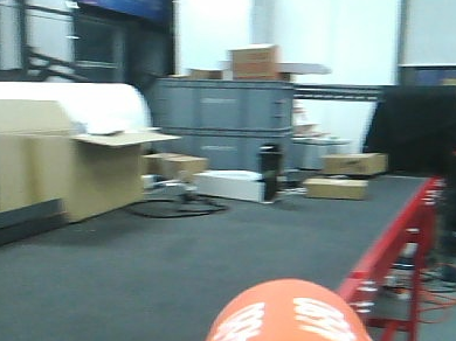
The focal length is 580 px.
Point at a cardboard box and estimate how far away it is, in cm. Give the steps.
Location: (359, 164)
Edges: (324, 164), (387, 164)
Apparent size = 387 - 324 = 63 px
Actual size ~ 32.2 cm
Depth = focal length * actual size / apparent size = 580 * 32.2 / 63 = 296.4 cm
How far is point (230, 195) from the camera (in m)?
2.181
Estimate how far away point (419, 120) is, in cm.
295.0
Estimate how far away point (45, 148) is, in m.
1.680
